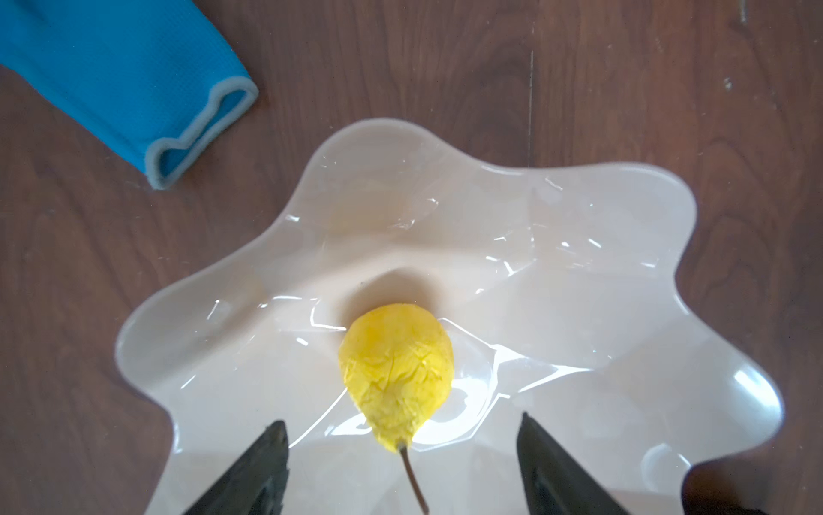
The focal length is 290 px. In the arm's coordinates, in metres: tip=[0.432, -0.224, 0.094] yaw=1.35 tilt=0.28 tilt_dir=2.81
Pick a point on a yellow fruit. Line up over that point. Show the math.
Yellow fruit: pixel (395, 356)
Where the gripper would land: (400, 376)
Offset right in the image ~ -0.003 m
Offset up in the image ~ 0.007 m
Image right, in the arm's axes = (cos(yaw), sin(yaw)) = (cos(1.35), sin(1.35)) = (0.219, 0.976)
Image up, in the arm's axes = (-sin(yaw), cos(yaw)) = (-0.976, 0.219)
Move = offset right * image right + offset up * image up = -0.003 * (0.219, 0.976) + 0.007 * (-0.976, 0.219) = (-0.007, -0.001) m
New position = tip + move = (0.432, -0.224) + (-0.007, -0.001) = (0.425, -0.225) m
Length of the move = sqrt((-0.007)**2 + (-0.001)**2) = 0.007 m
Already lined up (within 0.02 m)? 0.007 < 0.02, so yes
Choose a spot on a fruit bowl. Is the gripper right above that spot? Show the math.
Fruit bowl: pixel (613, 398)
Where the gripper would land: (400, 376)
Offset right in the image ~ 0.117 m
Offset up in the image ~ -0.029 m
Image right, in the arm's axes = (cos(yaw), sin(yaw)) = (cos(1.35), sin(1.35)) = (0.219, 0.976)
Image up, in the arm's axes = (-sin(yaw), cos(yaw)) = (-0.976, 0.219)
Move = offset right * image right + offset up * image up = 0.117 * (0.219, 0.976) + (-0.029) * (-0.976, 0.219) = (0.054, 0.108) m
New position = tip + move = (0.432, -0.224) + (0.054, 0.108) = (0.486, -0.116) m
Length of the move = sqrt(0.054**2 + 0.108**2) = 0.121 m
Lined up (within 0.02 m)? 0.121 >= 0.02, so no
